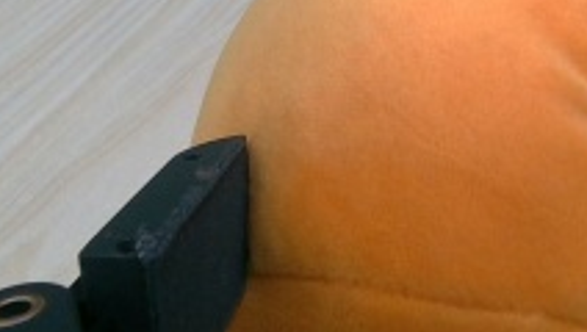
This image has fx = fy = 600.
I'm wondering how far pixel (x=200, y=195) is from the ball at (x=480, y=81). Report lengths in mm. Format: JSON Answer: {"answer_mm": 40}
Between pixel (x=577, y=109) and pixel (x=549, y=253), what's the distance in mm? Format: JSON Answer: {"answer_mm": 20}
Hey, which is nearer the camera, pixel (x=499, y=87) or pixel (x=45, y=6)? Format: JSON Answer: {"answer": "pixel (x=499, y=87)"}
If I'm looking through this camera, how far away is pixel (x=200, y=195) in mm? Format: JSON Answer: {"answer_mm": 79}
